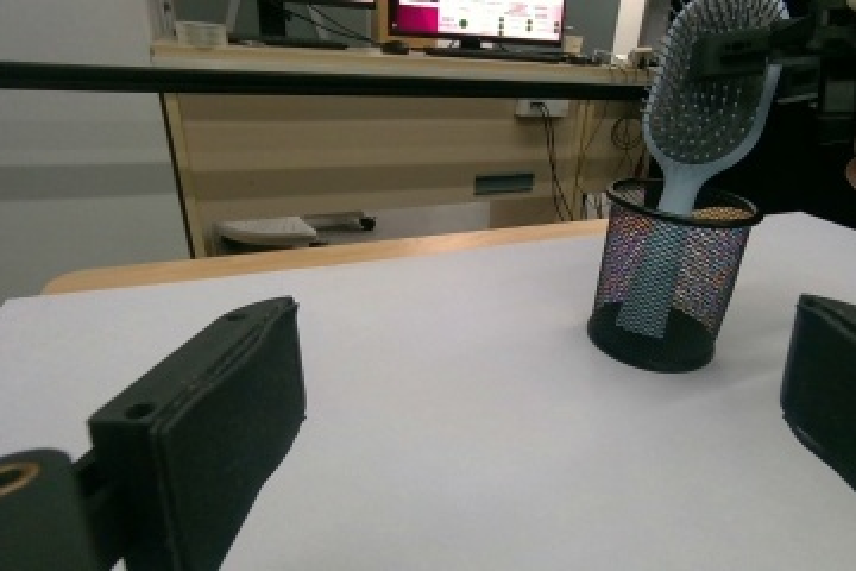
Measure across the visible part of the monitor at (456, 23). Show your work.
Real size ≈ 59.2 cm
Edge pixels: (388, 23), (562, 23)
Size in pixels = 562 - 388 = 174 px
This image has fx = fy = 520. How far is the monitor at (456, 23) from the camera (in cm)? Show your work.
Depth = focal length × real size / size in pixels = 520 × 59.2 / 174 = 176.9 cm
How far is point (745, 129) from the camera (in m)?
0.303
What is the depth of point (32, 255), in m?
1.142
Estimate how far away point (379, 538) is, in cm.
19.6
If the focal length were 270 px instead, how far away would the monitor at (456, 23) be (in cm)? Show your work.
Depth = focal length × real size / size in pixels = 270 × 59.2 / 174 = 91.9 cm
